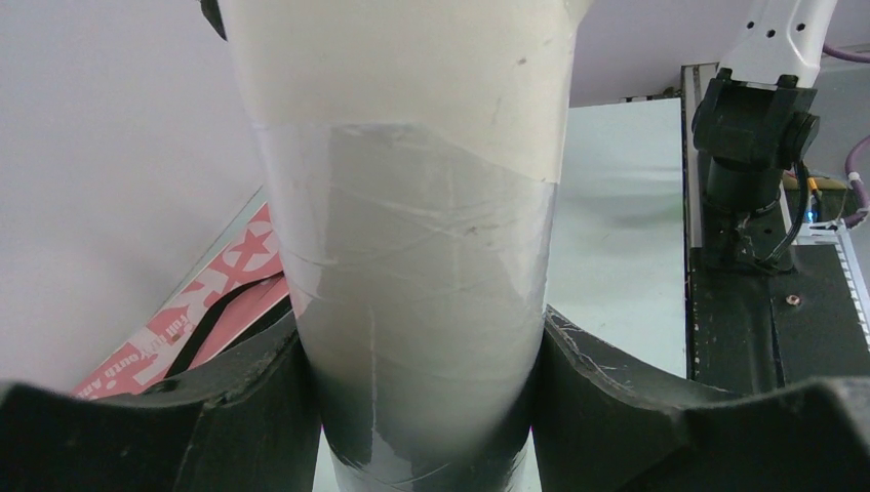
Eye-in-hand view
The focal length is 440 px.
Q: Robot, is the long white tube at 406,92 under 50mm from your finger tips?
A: no
